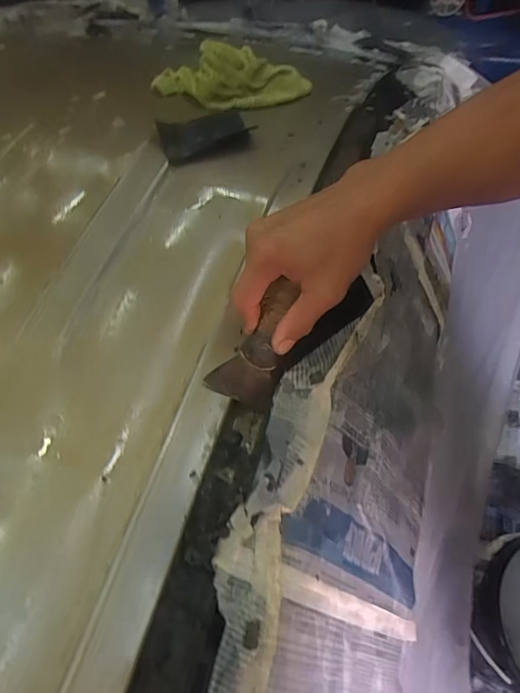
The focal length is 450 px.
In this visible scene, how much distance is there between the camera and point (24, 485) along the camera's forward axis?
1.077 feet

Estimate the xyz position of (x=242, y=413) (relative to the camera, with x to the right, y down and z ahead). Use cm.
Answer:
(-1.5, 5.5, 36.8)

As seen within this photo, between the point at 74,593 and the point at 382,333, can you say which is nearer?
the point at 74,593

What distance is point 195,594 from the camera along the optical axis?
310mm

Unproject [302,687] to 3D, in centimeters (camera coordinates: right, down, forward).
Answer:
(2.8, 22.1, 28.9)

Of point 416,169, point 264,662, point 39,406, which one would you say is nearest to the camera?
point 264,662

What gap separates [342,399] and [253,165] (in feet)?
1.000

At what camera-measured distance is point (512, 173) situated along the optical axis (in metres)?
0.324

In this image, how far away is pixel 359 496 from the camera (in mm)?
366

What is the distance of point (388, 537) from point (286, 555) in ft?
0.425

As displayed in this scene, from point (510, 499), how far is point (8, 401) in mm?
1152

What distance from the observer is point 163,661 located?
289mm

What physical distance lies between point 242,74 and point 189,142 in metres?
0.145

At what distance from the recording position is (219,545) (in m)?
0.307

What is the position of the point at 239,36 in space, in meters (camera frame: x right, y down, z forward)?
(-0.043, -0.658, 0.948)

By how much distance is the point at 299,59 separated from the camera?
0.801 meters

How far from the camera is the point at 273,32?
3.140 feet

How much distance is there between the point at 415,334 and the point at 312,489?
27.1cm

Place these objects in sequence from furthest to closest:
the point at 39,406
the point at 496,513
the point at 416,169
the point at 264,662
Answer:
1. the point at 496,513
2. the point at 39,406
3. the point at 416,169
4. the point at 264,662

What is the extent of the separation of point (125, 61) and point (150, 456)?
0.836 metres

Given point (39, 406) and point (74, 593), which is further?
point (39, 406)

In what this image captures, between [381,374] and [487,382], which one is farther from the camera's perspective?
[487,382]

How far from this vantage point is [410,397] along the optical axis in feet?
1.525
